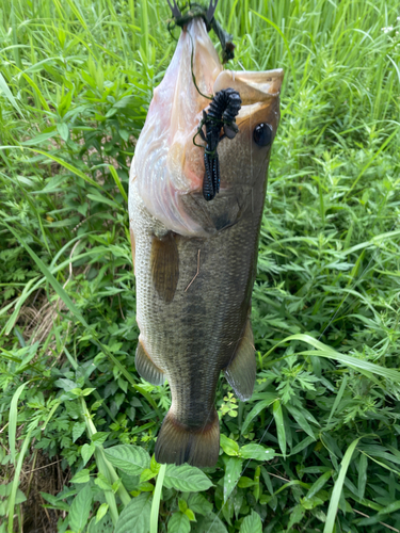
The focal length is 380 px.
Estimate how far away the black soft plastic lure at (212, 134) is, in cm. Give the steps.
Endpoints: (237, 91), (204, 198)
True size: about 8.6 cm
Size in pixels = sqrt((237 - 204)^2 + (198 - 91)^2) = 112 px
Distance = focal length * true size / size in pixels = 380 * 8.6 / 112 = 29.2 cm
